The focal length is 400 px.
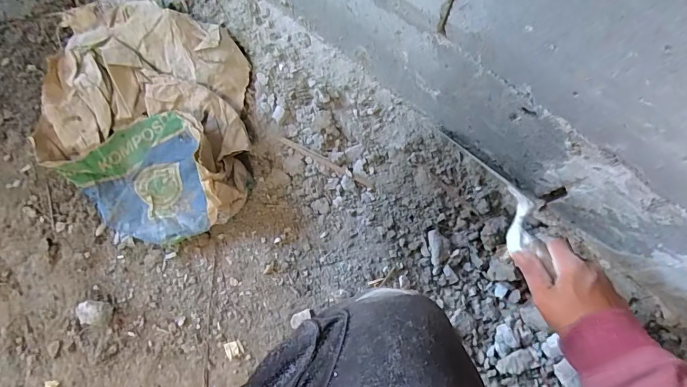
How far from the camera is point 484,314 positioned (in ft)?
1.701

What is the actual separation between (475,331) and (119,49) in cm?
60.3

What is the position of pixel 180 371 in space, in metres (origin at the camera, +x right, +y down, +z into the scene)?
(-0.204, 0.224, 0.501)

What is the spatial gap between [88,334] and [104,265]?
88 millimetres

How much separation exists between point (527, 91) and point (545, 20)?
79 mm

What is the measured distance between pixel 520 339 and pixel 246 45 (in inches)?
21.35

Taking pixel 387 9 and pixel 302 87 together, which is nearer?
pixel 387 9

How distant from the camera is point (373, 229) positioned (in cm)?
52.0

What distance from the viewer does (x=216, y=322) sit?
509 mm

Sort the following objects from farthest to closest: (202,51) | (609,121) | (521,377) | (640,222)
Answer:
1. (202,51)
2. (521,377)
3. (640,222)
4. (609,121)

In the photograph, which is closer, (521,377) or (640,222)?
(640,222)

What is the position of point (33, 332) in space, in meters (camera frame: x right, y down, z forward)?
(-0.409, 0.183, 0.526)

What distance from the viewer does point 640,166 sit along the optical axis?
0.333m

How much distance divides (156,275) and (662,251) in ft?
1.927

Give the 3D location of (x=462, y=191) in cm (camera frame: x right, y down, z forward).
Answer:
(15.2, -0.2, 51.2)

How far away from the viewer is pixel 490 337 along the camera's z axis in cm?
51.2

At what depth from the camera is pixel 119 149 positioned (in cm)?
52.6

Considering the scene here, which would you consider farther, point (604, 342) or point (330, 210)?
point (330, 210)

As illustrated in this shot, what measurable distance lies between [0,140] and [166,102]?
0.809 feet

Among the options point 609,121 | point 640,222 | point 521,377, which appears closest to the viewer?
point 609,121

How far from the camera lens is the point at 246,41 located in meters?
0.577

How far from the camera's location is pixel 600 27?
0.854ft

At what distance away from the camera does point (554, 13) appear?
0.903 ft
